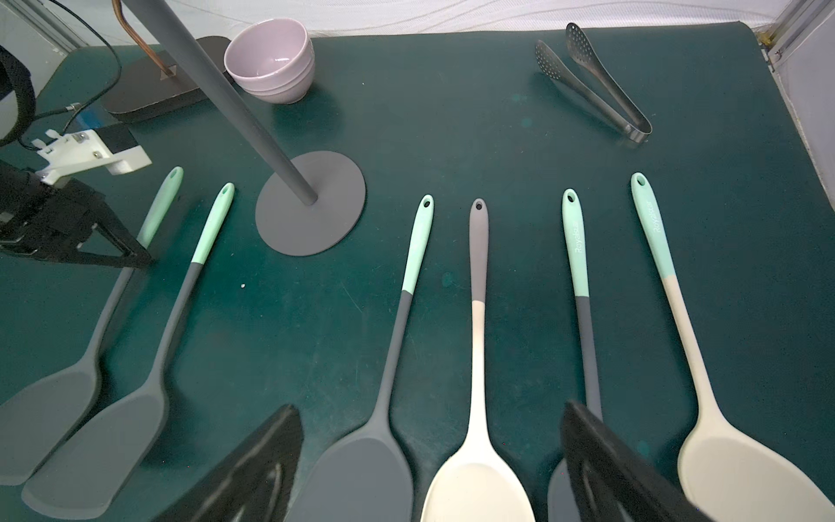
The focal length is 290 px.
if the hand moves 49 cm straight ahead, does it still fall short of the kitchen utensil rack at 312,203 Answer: no
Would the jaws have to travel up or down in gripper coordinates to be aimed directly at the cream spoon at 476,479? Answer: down
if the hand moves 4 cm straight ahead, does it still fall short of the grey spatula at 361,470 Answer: yes
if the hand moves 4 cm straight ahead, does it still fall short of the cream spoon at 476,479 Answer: yes
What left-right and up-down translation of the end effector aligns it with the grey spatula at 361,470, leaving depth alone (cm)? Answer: left 5.3 / down 16.0
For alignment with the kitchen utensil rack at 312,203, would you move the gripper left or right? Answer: left
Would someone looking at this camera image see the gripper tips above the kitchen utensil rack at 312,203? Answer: no
